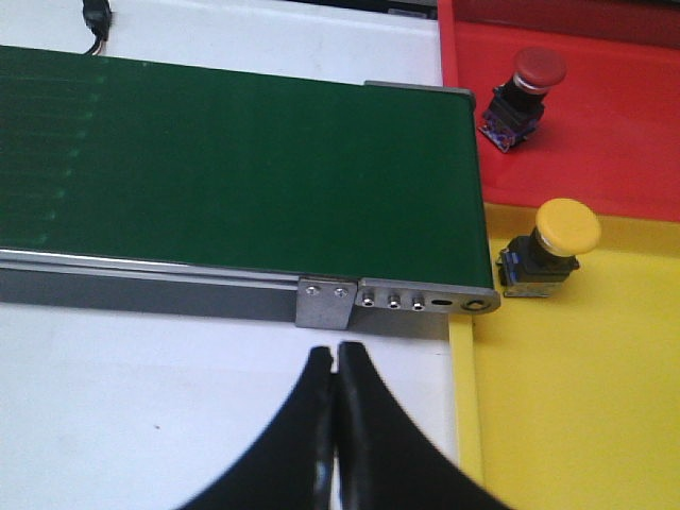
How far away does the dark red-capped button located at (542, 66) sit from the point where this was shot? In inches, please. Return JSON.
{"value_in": 14.7}
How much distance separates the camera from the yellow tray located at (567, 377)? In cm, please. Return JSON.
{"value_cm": 33.8}
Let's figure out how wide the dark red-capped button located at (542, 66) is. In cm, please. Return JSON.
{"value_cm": 3.6}
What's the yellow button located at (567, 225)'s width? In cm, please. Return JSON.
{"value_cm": 3.7}
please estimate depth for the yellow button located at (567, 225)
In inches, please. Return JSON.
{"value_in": 12.0}
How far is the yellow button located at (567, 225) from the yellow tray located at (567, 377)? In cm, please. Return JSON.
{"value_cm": 10.3}
